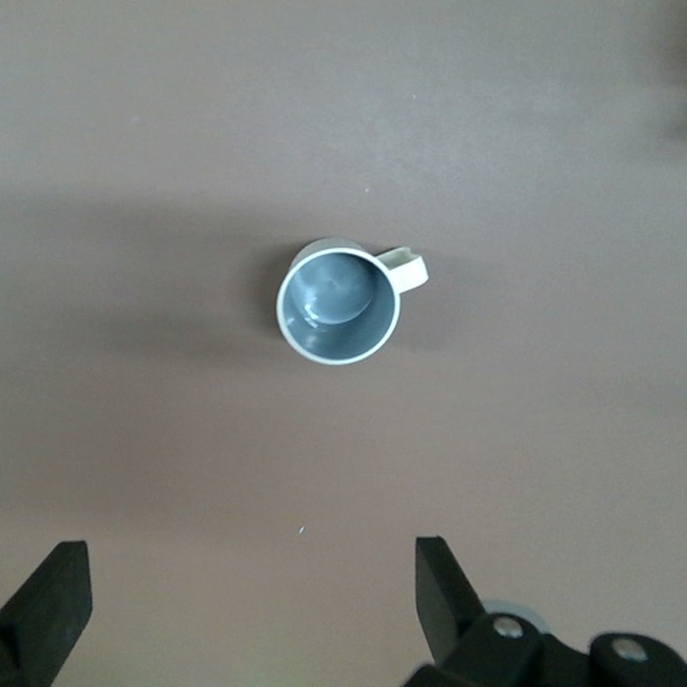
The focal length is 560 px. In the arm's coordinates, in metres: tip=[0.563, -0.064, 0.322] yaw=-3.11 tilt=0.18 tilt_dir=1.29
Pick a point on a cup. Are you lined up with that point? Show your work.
Cup: at (337, 308)
Where the gripper would land: (290, 334)
Error right in the image ≈ 0.036 m
Error up in the image ≈ 0.001 m
Image right, in the arm's axes = (cos(yaw), sin(yaw)) = (cos(-3.11), sin(-3.11)) = (-1.000, -0.032)
Image up, in the arm's axes = (-sin(yaw), cos(yaw)) = (0.032, -1.000)
Move = error right · image right + error up · image up = 0.036 · (-1.000, -0.032) + 0.001 · (0.032, -1.000) = (-0.036, -0.002) m
Goal = tip + move = (0.563, -0.064) + (-0.036, -0.002) = (0.527, -0.066) m
Distance to move = √((-0.036)² + (-0.002)²) = 0.036 m
Lined up (within 0.02 m)? 0.036 ≥ 0.02, so no
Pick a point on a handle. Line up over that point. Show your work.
Handle: at (407, 268)
Where the gripper would land: (290, 334)
Error right in the image ≈ 0.082 m
Error up in the image ≈ 0.046 m
Image right, in the arm's axes = (cos(yaw), sin(yaw)) = (cos(-3.11), sin(-3.11)) = (-1.000, -0.032)
Image up, in the arm's axes = (-sin(yaw), cos(yaw)) = (0.032, -1.000)
Move = error right · image right + error up · image up = 0.082 · (-1.000, -0.032) + 0.046 · (0.032, -1.000) = (-0.081, -0.049) m
Goal = tip + move = (0.563, -0.064) + (-0.081, -0.049) = (0.482, -0.113) m
Distance to move = √((-0.081)² + (-0.049)²) = 0.095 m
Lined up before the move (within 0.02 m)? 0.095 ≥ 0.02, so no
